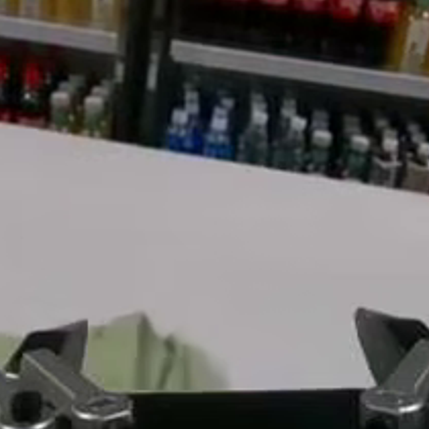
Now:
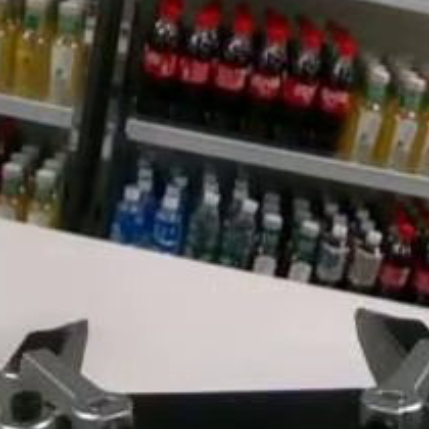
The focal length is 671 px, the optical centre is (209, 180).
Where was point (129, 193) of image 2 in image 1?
[177, 116]
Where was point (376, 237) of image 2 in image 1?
[428, 150]
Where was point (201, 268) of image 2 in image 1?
[257, 174]
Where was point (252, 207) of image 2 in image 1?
[300, 124]
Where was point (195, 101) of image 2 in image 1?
[239, 18]
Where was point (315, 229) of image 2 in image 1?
[365, 144]
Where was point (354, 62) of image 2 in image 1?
out of view
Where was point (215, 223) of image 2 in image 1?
[263, 142]
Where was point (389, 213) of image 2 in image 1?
out of view
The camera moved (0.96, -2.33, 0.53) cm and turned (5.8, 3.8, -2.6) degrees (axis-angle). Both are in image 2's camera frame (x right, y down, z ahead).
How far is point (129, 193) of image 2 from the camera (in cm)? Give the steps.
Same point in image 1: (177, 116)
Lens distortion: small
With the camera's turn undone = (177, 116) rotated by (-5.8, -3.8, 2.6) degrees = (134, 182)
Disparity in y = 182 - 193 = -11 px
Pixels from centre = 182 - 180 = 2 px
Depth = (focal length * move down - pixels from centre * move ahead) / disparity = (671 * (-2.33) - 2 * 0.53) / (-11) = (-1563.43 - 1.06) / (-11) = -1564.49 / (-11) = 142.2 cm
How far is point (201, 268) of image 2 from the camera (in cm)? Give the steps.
Same point in image 1: (257, 174)
Lens distortion: small
With the camera's turn undone = (257, 174) rotated by (-5.8, -3.8, 2.6) degrees = (211, 243)
Disparity in y = 243 - 268 = -25 px
Pixels from centre = 243 - 180 = 63 px
Depth = (focal length * move down - pixels from centre * move ahead) / disparity = (671 * (-2.33) - 63 * 0.53) / (-25) = (-1563.43 - 33.39) / (-25) = -1596.82 / (-25) = 63.9 cm
